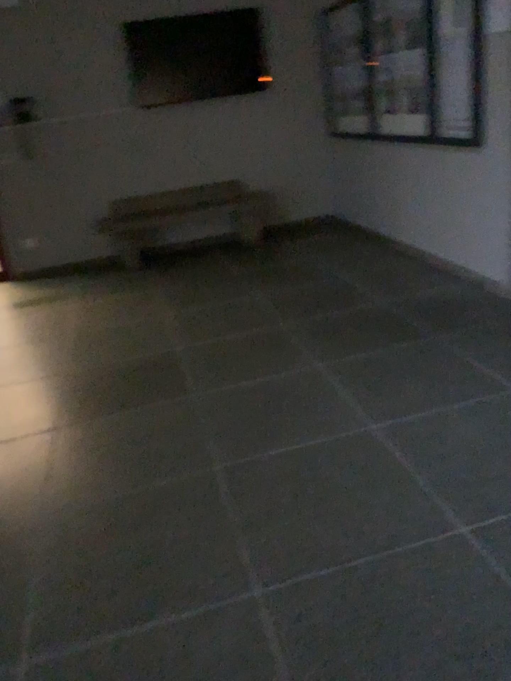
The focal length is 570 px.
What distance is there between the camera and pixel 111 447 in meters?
2.60

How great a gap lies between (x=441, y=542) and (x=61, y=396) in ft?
7.10

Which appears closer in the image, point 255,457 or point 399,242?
point 255,457

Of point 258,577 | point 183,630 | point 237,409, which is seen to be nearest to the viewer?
point 183,630

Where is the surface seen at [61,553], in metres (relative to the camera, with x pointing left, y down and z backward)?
(0.68, 0.77, -2.00)

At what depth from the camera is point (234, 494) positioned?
216 cm

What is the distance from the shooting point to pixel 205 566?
1842 mm

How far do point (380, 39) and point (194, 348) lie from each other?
2.82m

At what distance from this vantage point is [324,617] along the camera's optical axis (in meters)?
1.60

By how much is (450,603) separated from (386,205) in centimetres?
378

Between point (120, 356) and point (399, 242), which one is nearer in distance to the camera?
point (120, 356)

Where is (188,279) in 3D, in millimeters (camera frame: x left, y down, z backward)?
(563, -464, -4926)

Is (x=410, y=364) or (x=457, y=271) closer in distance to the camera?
(x=410, y=364)

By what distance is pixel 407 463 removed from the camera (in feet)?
7.17

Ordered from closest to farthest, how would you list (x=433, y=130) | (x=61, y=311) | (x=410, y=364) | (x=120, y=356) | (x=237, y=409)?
(x=237, y=409) → (x=410, y=364) → (x=120, y=356) → (x=433, y=130) → (x=61, y=311)

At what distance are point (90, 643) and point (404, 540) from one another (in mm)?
991

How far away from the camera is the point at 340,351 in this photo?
318 centimetres

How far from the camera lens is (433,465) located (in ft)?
7.04

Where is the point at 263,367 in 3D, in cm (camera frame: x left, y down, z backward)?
(-5, 19, -312)

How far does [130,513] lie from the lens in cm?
215

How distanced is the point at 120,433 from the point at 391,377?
1341mm

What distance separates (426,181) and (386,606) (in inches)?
129

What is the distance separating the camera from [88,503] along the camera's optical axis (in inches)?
88.5
